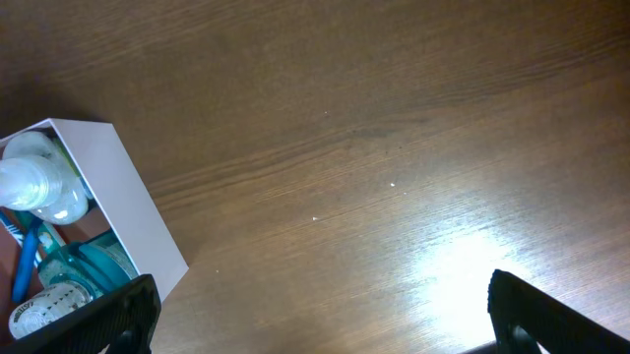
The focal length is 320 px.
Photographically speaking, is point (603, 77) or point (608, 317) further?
point (608, 317)

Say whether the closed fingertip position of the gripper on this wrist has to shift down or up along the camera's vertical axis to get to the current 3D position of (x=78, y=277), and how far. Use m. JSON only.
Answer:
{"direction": "down", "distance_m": 0.047}

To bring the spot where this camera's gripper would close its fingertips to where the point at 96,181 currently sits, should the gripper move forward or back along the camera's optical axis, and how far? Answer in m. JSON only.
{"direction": "forward", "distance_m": 0.188}

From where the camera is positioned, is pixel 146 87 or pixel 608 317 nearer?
pixel 146 87

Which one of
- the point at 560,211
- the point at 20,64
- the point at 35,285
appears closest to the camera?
the point at 20,64

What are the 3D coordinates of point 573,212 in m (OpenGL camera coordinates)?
(0.331, -0.047, -0.401)

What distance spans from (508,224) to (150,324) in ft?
1.39

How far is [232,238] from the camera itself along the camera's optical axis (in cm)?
38.0

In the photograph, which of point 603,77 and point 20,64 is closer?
point 20,64

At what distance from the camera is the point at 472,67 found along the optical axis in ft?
1.22

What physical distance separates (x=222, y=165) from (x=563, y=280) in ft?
1.50

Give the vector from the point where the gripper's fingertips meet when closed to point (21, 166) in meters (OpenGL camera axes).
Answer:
(-0.214, 0.042, -0.139)

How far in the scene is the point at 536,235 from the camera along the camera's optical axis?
40.2 cm

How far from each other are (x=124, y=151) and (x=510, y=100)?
0.45m

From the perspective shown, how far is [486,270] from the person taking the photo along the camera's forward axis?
0.40 m

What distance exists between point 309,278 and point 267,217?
92 mm

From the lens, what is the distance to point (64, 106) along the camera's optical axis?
0.35 meters

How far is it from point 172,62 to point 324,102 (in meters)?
0.17

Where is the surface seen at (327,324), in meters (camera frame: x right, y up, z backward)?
(0.019, -0.186, -0.400)

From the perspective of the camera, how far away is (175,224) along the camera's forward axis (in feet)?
1.23

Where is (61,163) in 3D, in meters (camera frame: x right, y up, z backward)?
(-0.205, 0.010, -0.259)

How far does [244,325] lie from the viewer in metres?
0.39

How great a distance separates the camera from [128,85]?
0.35 m

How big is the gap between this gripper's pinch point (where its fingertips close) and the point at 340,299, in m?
0.33

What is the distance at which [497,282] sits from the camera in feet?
0.29

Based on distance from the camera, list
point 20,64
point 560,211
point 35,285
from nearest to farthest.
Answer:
point 20,64, point 35,285, point 560,211

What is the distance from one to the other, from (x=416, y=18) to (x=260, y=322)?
407mm
